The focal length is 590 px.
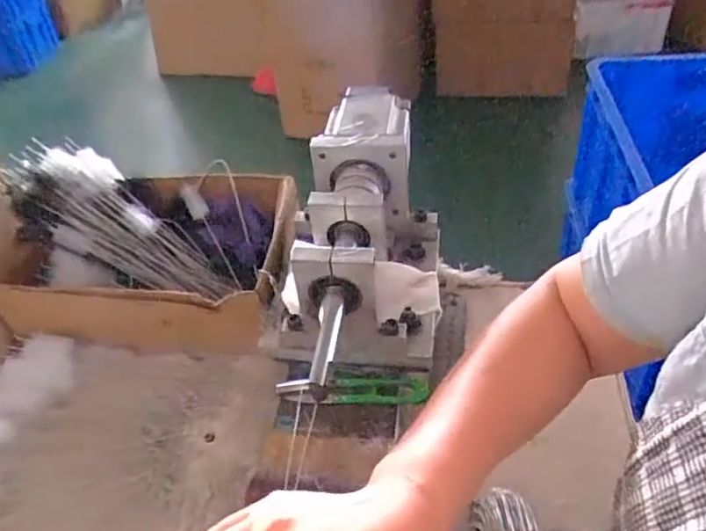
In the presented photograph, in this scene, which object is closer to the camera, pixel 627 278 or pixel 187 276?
pixel 627 278

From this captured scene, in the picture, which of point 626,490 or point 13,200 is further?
point 13,200

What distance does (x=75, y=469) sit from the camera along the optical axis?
1.609 ft

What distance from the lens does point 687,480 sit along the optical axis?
25.6 cm

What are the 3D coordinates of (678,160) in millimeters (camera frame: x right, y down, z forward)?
(575, -186, 1038)

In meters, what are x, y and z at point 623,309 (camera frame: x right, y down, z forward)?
(0.150, 0.024, 0.326)

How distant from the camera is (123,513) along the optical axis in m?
0.47

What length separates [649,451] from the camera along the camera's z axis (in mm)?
287

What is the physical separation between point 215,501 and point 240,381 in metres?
0.12

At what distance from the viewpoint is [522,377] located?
351 millimetres

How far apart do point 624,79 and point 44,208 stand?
0.87 metres

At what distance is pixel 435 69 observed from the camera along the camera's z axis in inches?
89.66

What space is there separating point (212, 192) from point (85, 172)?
0.14 m

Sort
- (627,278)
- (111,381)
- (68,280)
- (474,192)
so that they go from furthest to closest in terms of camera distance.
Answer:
(474,192) > (68,280) > (111,381) > (627,278)

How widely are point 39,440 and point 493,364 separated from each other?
0.39 metres

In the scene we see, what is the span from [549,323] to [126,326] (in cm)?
40.4

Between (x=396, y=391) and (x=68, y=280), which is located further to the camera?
(x=68, y=280)

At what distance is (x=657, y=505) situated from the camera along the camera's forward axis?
10.67 inches

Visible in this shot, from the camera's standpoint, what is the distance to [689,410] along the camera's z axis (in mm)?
269

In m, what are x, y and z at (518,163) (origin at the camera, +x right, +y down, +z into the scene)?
(0.551, -0.340, 1.953)

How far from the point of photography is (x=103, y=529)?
1.498 feet

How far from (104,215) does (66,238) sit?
0.05 metres

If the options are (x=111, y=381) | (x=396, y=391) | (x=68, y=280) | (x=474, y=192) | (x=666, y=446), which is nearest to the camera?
(x=666, y=446)
